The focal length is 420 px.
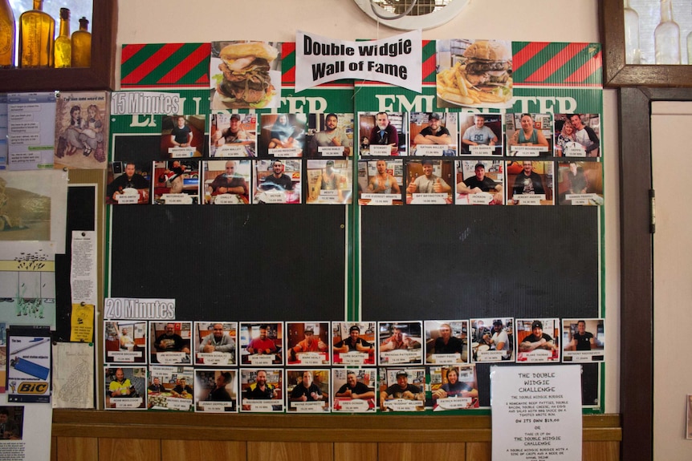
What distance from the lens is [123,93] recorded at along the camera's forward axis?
4.76ft

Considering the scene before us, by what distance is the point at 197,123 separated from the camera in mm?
1438

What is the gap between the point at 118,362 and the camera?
1434 mm

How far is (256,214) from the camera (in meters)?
1.42

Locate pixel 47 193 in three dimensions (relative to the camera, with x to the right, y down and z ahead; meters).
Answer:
(-1.02, -0.13, 1.45)

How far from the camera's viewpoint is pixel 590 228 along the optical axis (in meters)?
1.42

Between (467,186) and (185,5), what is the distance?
3.76 ft

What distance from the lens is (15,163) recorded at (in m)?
1.46

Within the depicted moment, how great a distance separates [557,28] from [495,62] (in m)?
0.25

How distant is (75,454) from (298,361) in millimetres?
815

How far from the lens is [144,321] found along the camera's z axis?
1435 mm

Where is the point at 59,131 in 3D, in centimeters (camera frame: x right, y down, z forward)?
(-98, -34, 145)

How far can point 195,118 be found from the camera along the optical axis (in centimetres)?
144

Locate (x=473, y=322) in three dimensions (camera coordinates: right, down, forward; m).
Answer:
(0.42, 0.31, 1.41)

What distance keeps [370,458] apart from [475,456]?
347mm

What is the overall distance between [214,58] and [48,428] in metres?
1.37

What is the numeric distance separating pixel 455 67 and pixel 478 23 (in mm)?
176

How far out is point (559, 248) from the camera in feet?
4.63
